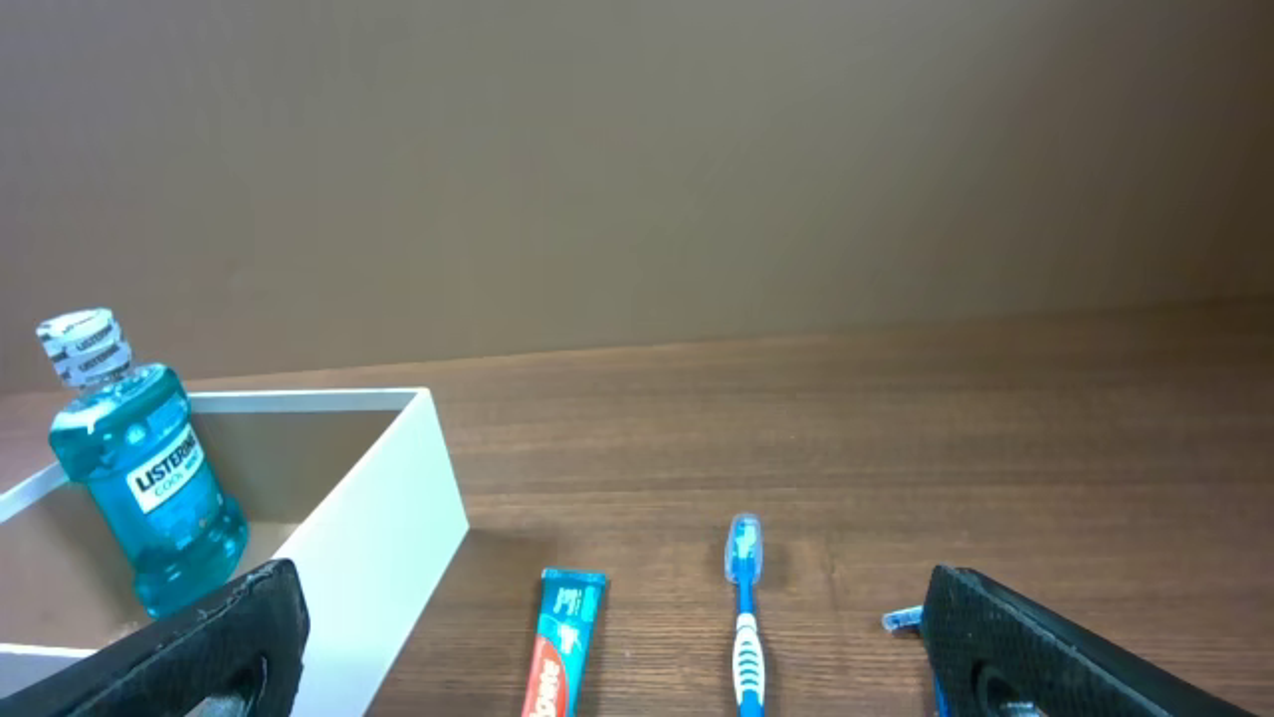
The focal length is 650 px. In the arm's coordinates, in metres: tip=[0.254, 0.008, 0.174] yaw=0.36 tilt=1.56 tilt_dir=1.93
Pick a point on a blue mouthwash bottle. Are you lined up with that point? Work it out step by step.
Blue mouthwash bottle: at (122, 435)
Spot straight below the gripper: below the picture
Error right in the picture ≈ -0.263 m
Error up in the picture ≈ 0.198 m
Picture right, in the arm's axes = (cos(yaw), sin(yaw)) = (cos(0.36), sin(0.36)) = (0.936, 0.352)
Picture up, in the arm's axes = (-sin(yaw), cos(yaw)) = (-0.352, 0.936)
Move = error right × picture right + error up × picture up = -0.263 × (0.936, 0.352) + 0.198 × (-0.352, 0.936) = (-0.316, 0.093) m
New position = tip + move = (0.254, 0.008) + (-0.316, 0.093) = (-0.062, 0.101) m
Distance to move = √((-0.316)² + 0.093²) = 0.329 m
Lined up (within 0.02 m)? 0.329 ≥ 0.02, so no
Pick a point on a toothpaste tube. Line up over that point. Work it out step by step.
Toothpaste tube: at (572, 588)
Spot straight below the gripper: below the picture
Error right in the picture ≈ -0.051 m
Error up in the picture ≈ 0.182 m
Picture right, in the arm's axes = (cos(yaw), sin(yaw)) = (cos(0.36), sin(0.36)) = (0.936, 0.352)
Picture up, in the arm's axes = (-sin(yaw), cos(yaw)) = (-0.352, 0.936)
Move = error right × picture right + error up × picture up = -0.051 × (0.936, 0.352) + 0.182 × (-0.352, 0.936) = (-0.112, 0.152) m
New position = tip + move = (0.254, 0.008) + (-0.112, 0.152) = (0.142, 0.160) m
Distance to move = √((-0.112)² + 0.152²) = 0.189 m
Lined up before moving (within 0.02 m)? 0.189 ≥ 0.02, so no
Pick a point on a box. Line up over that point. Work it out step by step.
Box: at (329, 459)
Spot straight below the gripper: below the picture
Error right in the picture ≈ -0.198 m
Error up in the picture ≈ 0.252 m
Picture right, in the arm's axes = (cos(yaw), sin(yaw)) = (cos(0.36), sin(0.36)) = (0.936, 0.352)
Picture up, in the arm's axes = (-sin(yaw), cos(yaw)) = (-0.352, 0.936)
Move = error right × picture right + error up × picture up = -0.198 × (0.936, 0.352) + 0.252 × (-0.352, 0.936) = (-0.274, 0.166) m
New position = tip + move = (0.254, 0.008) + (-0.274, 0.166) = (-0.020, 0.174) m
Distance to move = √((-0.274)² + 0.166²) = 0.320 m
Lined up before moving (within 0.02 m)? 0.320 ≥ 0.02, so no
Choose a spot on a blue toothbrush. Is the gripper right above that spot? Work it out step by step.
Blue toothbrush: at (745, 556)
Spot straight below the gripper: below the picture
Error right in the picture ≈ 0.039 m
Error up in the picture ≈ 0.186 m
Picture right, in the arm's axes = (cos(yaw), sin(yaw)) = (cos(0.36), sin(0.36)) = (0.936, 0.352)
Picture up, in the arm's axes = (-sin(yaw), cos(yaw)) = (-0.352, 0.936)
Move = error right × picture right + error up × picture up = 0.039 × (0.936, 0.352) + 0.186 × (-0.352, 0.936) = (-0.029, 0.188) m
New position = tip + move = (0.254, 0.008) + (-0.029, 0.188) = (0.225, 0.196) m
Distance to move = √((-0.029)² + 0.188²) = 0.190 m
Lined up (within 0.02 m)? 0.190 ≥ 0.02, so no
